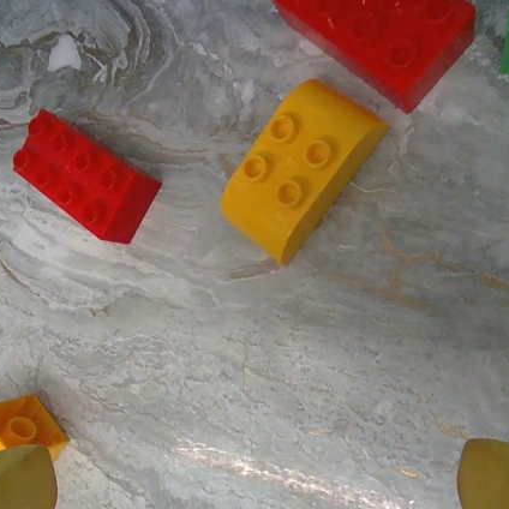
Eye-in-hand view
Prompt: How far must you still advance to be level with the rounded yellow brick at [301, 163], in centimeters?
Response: About 9.2 centimeters

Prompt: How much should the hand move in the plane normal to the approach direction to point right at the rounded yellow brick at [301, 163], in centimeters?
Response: Right: 1.6 centimeters, then up: 4.2 centimeters

